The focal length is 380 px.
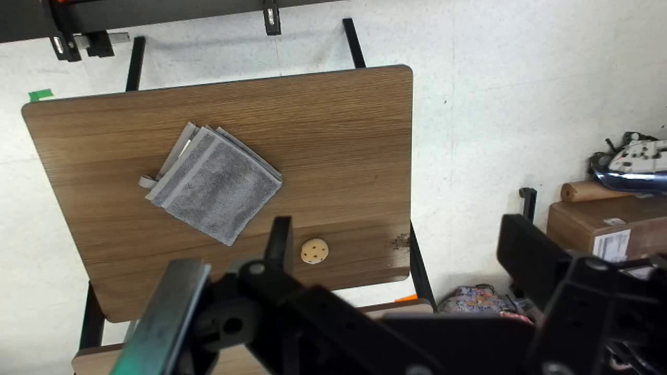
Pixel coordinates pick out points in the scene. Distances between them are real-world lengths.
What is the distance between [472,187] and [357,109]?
100.9 centimetres

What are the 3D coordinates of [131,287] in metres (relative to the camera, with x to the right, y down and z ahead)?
(-0.389, 0.192, 0.739)

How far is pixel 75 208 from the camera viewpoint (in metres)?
0.659

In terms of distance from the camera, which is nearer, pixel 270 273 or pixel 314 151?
pixel 270 273

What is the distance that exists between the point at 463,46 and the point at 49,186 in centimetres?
146.0

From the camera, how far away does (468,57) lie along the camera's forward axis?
1.290 meters

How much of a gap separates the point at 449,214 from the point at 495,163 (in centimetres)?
26.5

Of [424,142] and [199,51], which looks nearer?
[199,51]

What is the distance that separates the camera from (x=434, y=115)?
1364 mm

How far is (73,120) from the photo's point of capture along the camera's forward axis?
599 mm

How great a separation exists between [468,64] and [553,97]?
36.7cm

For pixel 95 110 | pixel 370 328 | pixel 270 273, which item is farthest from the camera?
pixel 95 110

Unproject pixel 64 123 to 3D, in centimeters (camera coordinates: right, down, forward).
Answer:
(-42.0, -10.2, 59.9)

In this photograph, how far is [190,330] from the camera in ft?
0.307

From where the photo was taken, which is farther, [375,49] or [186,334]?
[375,49]

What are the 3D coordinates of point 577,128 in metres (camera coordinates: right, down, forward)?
(0.936, -0.231, 1.465)

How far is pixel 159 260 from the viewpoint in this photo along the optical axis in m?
0.723

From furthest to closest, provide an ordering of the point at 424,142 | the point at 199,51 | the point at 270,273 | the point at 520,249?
1. the point at 424,142
2. the point at 199,51
3. the point at 520,249
4. the point at 270,273

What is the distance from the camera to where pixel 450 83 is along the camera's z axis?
4.333 ft

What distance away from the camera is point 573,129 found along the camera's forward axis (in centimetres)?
146.5

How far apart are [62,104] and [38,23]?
132 mm

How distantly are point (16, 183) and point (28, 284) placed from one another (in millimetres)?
416

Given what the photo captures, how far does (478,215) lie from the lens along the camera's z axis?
1572 mm
